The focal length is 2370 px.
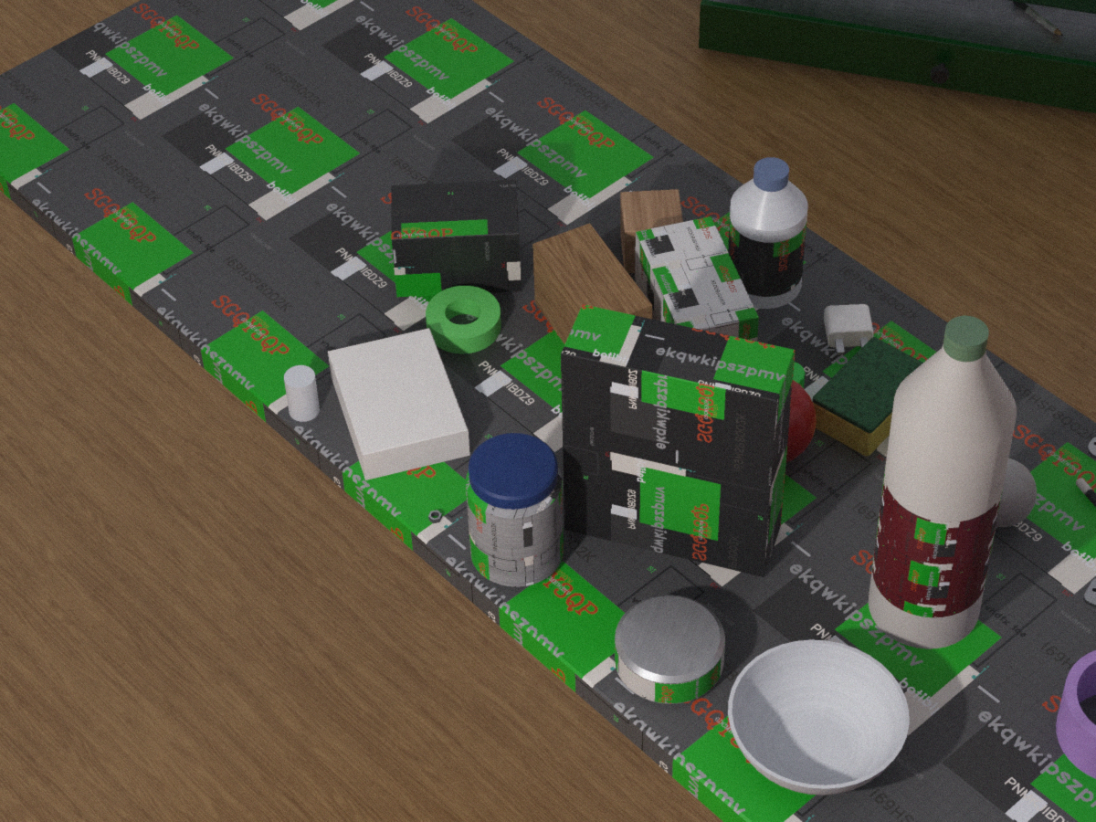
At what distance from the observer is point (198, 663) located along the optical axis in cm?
284.6

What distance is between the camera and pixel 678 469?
1843 millimetres

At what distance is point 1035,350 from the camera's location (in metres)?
3.17

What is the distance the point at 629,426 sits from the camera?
71.83 inches

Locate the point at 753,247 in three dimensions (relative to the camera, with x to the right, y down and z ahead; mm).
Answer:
(179, -142, 2061)

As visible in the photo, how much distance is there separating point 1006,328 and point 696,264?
4.118 ft

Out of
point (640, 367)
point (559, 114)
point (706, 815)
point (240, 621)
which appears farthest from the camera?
point (240, 621)

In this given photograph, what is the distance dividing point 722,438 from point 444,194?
0.44 m

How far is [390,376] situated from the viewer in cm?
201.9

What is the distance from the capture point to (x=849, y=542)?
1.93m

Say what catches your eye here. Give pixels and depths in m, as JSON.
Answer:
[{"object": "bottle", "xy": [942, 492], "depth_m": 1.718}]

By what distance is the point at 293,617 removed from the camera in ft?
9.48

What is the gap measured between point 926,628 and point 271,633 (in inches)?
47.93

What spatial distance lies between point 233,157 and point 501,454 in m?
0.56

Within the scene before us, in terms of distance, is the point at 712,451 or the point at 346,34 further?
the point at 346,34

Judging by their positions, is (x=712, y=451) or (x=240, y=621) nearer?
(x=712, y=451)

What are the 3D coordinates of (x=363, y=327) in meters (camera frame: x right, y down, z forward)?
(-0.164, -0.074, 2.106)

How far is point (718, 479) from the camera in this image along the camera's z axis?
1.84 metres
